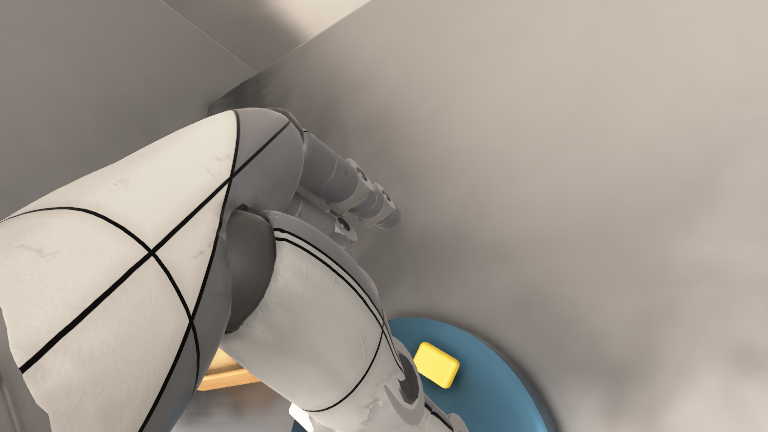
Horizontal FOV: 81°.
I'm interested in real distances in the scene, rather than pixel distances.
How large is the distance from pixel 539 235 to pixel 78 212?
28.3cm

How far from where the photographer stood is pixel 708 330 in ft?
0.774

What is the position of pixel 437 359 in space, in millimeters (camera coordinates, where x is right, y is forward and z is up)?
(32, 272, -86)

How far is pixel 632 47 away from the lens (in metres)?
0.315

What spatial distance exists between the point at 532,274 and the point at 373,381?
0.730 feet

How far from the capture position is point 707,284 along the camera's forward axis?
0.243 metres

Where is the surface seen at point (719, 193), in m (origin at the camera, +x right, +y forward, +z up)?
(0.189, 0.255, 0.013)

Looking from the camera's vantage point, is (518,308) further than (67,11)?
No

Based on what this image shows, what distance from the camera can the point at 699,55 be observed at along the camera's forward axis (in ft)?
0.943

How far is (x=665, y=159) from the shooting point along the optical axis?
0.277m

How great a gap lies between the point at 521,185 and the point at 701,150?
108 millimetres

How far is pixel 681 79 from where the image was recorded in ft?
0.947

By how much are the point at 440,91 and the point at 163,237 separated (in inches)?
14.33

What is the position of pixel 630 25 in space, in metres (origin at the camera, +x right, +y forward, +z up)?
(0.175, 0.322, 0.136)

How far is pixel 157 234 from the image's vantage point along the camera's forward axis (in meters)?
0.068

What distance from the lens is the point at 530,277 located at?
0.299 metres

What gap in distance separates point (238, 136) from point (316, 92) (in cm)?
42.8

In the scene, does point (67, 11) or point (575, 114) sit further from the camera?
point (67, 11)

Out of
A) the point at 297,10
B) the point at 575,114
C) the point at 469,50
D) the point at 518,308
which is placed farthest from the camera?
the point at 297,10

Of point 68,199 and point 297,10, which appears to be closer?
point 68,199

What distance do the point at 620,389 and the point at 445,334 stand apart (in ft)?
0.337

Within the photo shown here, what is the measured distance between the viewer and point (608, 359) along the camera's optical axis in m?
0.257

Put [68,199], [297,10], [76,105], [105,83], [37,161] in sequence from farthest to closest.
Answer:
1. [297,10]
2. [105,83]
3. [76,105]
4. [37,161]
5. [68,199]
